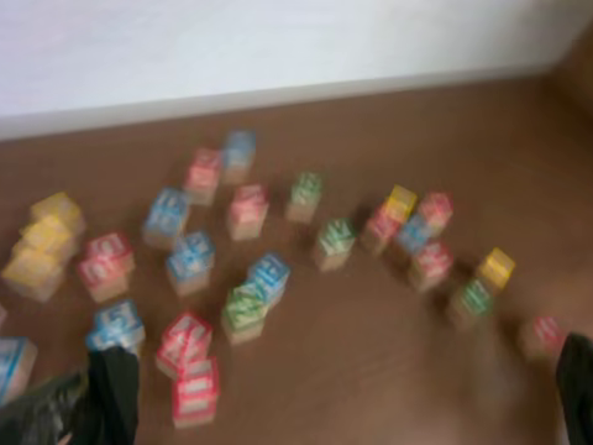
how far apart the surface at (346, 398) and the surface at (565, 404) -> 0.315 m.
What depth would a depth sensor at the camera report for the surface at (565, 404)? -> 0.084 m.
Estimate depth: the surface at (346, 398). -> 0.373 m.
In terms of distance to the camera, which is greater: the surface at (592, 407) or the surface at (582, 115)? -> The surface at (582, 115).
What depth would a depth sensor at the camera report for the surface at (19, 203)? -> 0.431 m.
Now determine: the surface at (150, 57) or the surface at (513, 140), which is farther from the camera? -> The surface at (513, 140).
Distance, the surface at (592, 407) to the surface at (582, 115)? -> 0.954 m.
